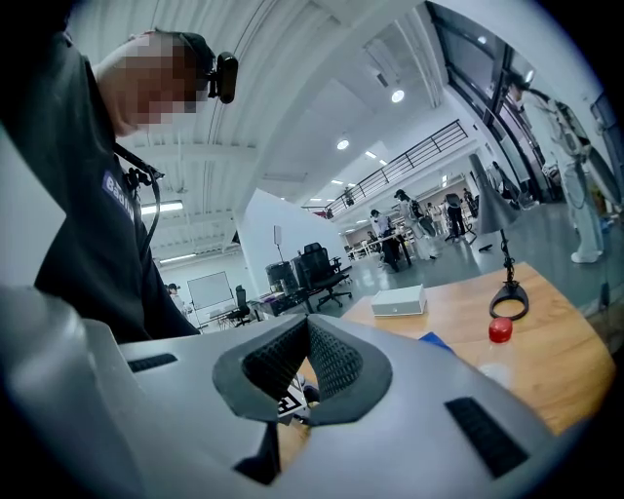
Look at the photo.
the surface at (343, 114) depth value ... 110 in.
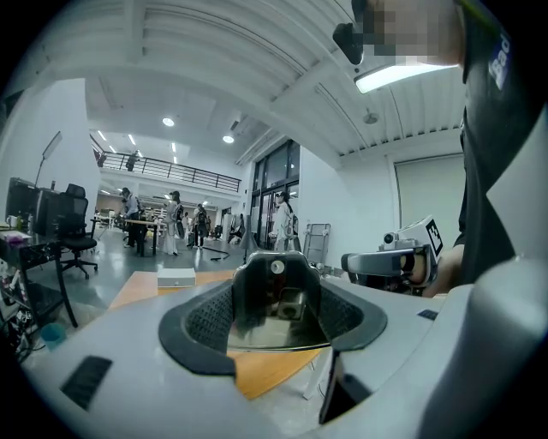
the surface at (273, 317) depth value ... 3 in.
